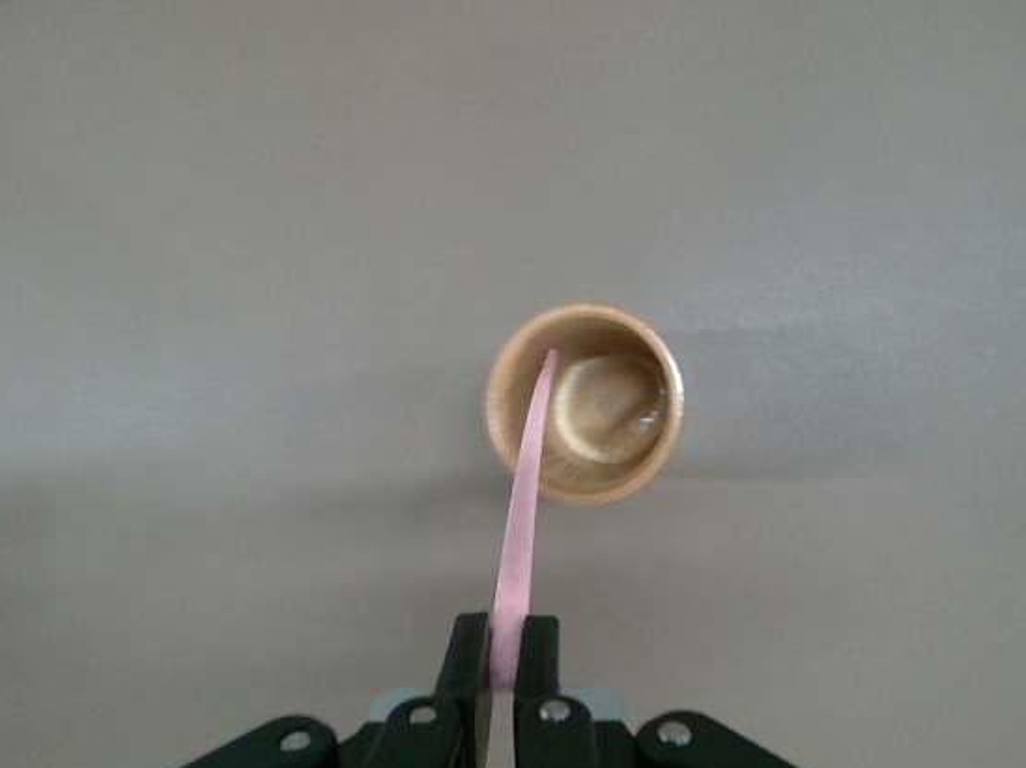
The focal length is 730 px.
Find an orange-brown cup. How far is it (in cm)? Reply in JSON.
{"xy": [613, 421], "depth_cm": 41.1}
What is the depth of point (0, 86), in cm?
49.8
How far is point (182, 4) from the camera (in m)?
0.473
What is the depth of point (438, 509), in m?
0.437
